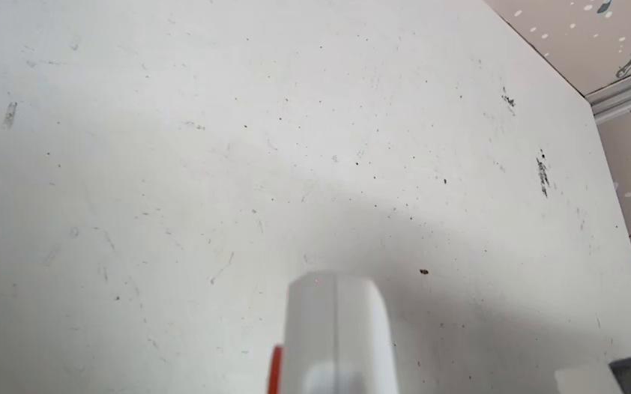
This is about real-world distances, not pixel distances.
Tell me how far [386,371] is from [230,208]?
0.195 meters

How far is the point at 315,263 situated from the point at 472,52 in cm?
37.0

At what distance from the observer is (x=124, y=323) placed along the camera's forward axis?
0.688 ft

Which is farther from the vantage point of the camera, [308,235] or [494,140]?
[494,140]

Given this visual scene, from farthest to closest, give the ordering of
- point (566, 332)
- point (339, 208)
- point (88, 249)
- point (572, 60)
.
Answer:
point (572, 60) → point (566, 332) → point (339, 208) → point (88, 249)

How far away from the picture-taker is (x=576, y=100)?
0.811 m

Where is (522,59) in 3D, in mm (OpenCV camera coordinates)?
(285, -179, 682)

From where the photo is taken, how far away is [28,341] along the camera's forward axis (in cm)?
18.5

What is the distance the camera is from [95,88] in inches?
9.00

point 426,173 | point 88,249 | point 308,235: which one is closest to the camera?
point 88,249

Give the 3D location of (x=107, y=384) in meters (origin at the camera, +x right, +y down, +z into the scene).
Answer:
(-0.079, 0.066, 0.199)

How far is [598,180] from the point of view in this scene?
755 mm

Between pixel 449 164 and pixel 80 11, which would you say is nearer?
pixel 80 11

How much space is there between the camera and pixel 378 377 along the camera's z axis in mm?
75

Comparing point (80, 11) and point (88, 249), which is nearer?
point (88, 249)

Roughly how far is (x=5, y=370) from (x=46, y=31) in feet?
0.429

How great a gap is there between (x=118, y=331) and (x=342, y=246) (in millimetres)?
145

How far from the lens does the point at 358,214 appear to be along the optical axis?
0.333 meters

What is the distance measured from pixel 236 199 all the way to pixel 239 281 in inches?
1.58

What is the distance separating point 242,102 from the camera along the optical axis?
29.1 cm

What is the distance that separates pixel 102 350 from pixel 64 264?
0.034 metres

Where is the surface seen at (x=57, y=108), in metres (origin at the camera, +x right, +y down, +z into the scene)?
(-0.110, -0.036, 0.215)

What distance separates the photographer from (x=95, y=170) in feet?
0.717
